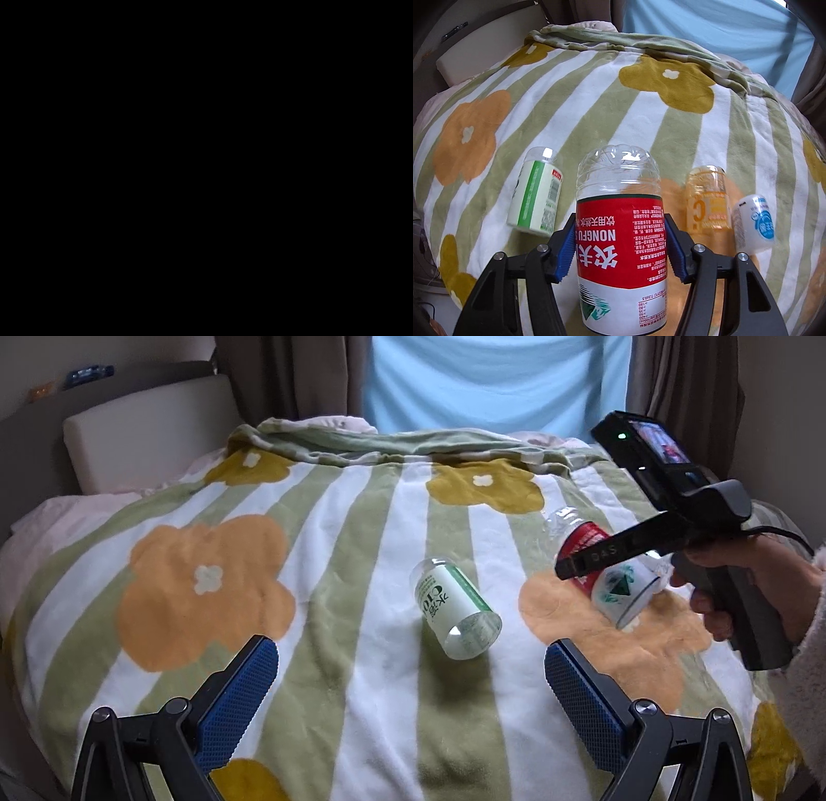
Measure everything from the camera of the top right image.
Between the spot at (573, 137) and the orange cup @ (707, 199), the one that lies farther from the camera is the spot at (573, 137).
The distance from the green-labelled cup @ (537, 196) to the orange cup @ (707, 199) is 194 millimetres.
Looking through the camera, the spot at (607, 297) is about 68 millimetres away.
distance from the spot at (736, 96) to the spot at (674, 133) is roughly 260 millimetres
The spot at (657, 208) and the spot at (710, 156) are 207 millimetres apart.
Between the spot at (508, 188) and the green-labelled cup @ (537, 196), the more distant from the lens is the spot at (508, 188).
